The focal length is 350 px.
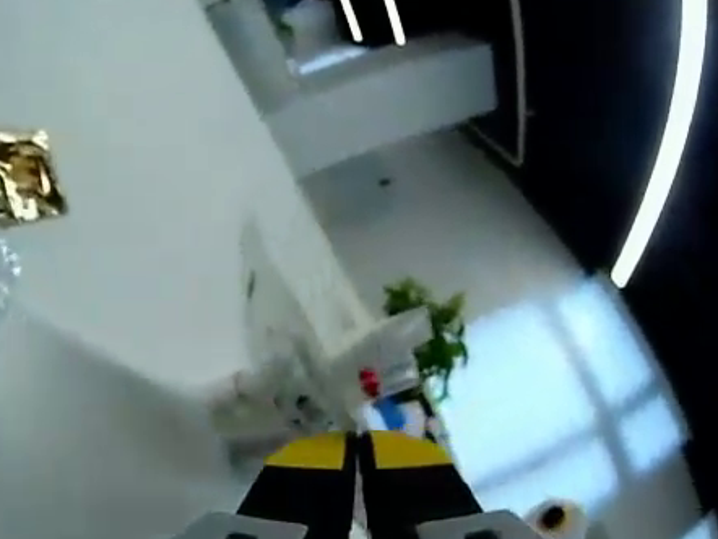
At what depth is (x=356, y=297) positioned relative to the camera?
5.256 feet

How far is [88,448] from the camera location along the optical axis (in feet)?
0.383

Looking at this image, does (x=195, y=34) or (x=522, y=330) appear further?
(x=522, y=330)

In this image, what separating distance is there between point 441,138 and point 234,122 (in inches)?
127.88

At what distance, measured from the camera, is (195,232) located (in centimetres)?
34.2

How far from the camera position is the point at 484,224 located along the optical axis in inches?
110.30

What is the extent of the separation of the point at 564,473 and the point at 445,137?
3.326 meters

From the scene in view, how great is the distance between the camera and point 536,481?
168.5cm

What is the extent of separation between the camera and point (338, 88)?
237.8cm

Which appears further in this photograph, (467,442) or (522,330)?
(522,330)

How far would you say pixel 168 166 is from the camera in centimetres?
32.4

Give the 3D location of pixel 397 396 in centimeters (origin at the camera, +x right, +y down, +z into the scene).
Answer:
(12.0, 39.3, 101.3)

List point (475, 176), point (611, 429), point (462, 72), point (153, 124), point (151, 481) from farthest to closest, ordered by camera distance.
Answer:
point (475, 176), point (462, 72), point (611, 429), point (153, 124), point (151, 481)

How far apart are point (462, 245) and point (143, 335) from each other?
8.982 feet

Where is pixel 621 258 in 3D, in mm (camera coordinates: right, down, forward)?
(1872, -98, 1937)

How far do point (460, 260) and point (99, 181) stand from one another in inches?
104.91

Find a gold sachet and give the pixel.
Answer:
(20, 174)

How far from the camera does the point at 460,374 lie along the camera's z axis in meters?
2.205
